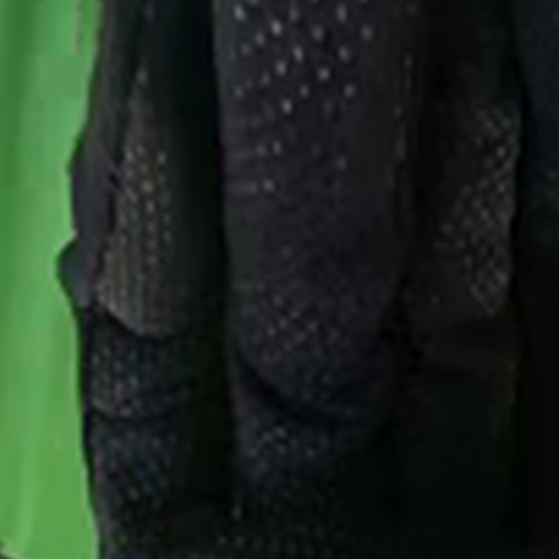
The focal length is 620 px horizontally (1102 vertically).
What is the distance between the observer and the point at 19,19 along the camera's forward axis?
3.921 ft

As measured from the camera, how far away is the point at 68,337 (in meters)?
1.34

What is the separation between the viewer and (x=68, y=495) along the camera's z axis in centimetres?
141.1

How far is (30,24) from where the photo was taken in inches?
47.19
